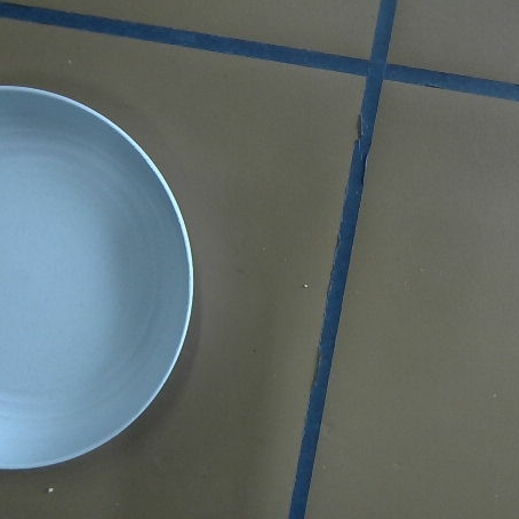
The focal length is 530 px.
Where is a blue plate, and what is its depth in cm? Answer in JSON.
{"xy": [80, 268], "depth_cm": 33.3}
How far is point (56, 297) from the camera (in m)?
0.33
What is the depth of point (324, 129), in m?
0.33
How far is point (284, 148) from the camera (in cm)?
33.1
